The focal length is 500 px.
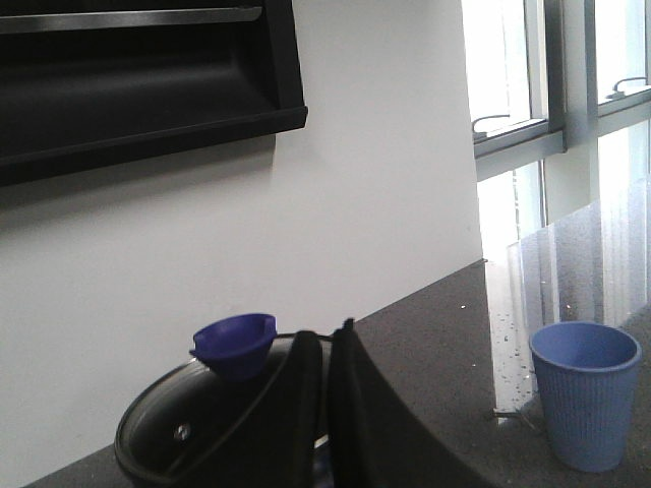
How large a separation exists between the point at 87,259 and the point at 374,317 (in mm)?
404

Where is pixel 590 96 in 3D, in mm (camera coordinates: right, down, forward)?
(827, -399, 1583)

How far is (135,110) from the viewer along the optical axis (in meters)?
0.472

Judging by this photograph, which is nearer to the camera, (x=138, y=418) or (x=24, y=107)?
(x=138, y=418)

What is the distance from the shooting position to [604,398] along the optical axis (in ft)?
1.262

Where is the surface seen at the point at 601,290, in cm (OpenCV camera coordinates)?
(39.9, 9.6, 73.2)

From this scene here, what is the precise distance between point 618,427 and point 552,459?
6.7 cm

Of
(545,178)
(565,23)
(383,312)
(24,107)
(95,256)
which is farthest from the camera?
(545,178)

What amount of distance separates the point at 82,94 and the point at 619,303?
699mm

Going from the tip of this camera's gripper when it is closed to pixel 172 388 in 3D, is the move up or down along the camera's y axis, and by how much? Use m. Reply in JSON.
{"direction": "down", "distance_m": 0.085}

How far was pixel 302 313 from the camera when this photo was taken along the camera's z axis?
68.1 centimetres

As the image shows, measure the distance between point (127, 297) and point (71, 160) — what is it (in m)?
0.171

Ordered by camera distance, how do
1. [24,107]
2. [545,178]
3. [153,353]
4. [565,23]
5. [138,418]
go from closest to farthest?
[138,418] → [24,107] → [153,353] → [565,23] → [545,178]

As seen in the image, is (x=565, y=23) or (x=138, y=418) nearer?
(x=138, y=418)

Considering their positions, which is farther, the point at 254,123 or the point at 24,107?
the point at 254,123

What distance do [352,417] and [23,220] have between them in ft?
1.603

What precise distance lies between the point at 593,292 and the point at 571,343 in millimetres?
326

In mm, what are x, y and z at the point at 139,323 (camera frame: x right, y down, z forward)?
(-203, 109, 549)

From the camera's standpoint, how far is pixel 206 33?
1.737 ft

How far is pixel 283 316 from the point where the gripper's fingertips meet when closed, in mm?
555

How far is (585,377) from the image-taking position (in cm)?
37.9

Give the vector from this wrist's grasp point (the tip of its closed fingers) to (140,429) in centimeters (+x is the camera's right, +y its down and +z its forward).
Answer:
(-11.8, 9.8, 20.7)

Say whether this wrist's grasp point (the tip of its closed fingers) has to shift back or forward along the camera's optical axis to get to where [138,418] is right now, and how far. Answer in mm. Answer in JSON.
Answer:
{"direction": "forward", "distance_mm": 218}

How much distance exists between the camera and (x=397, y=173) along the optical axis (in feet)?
2.467

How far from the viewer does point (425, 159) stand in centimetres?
78.4

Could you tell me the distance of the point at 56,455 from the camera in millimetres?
516

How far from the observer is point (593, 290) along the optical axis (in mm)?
735
